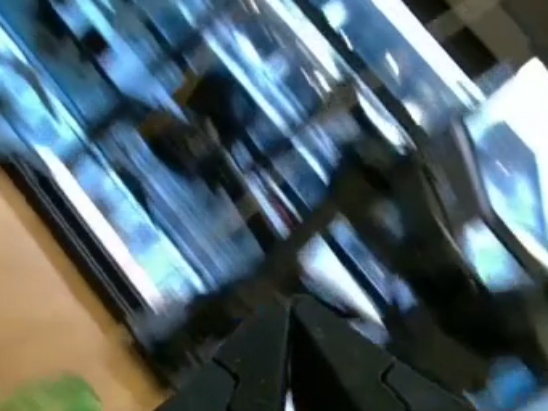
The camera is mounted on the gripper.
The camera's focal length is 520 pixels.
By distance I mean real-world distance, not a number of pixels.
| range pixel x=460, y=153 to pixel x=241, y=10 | 2325 mm |
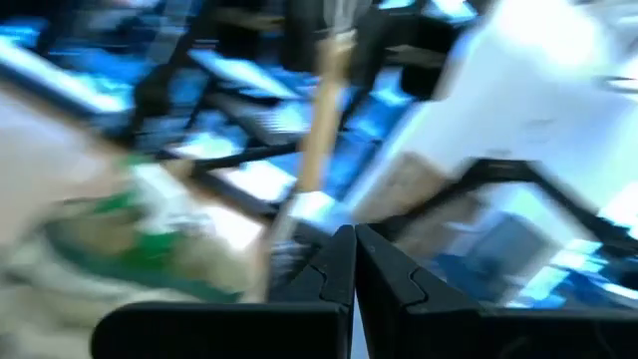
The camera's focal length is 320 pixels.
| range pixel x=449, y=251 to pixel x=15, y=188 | 3006 mm |
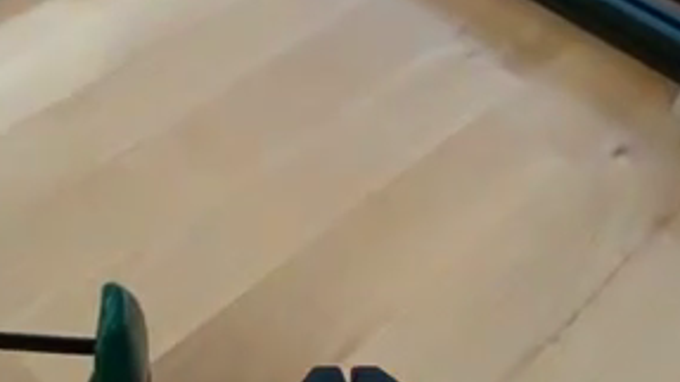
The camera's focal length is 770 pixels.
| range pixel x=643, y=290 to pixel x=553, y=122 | 93 mm |
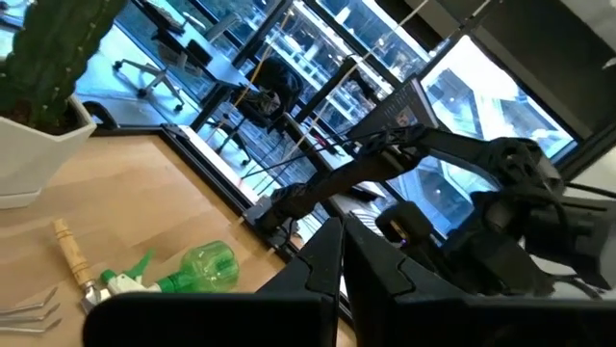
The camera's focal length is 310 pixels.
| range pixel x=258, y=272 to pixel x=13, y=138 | 469 mm |
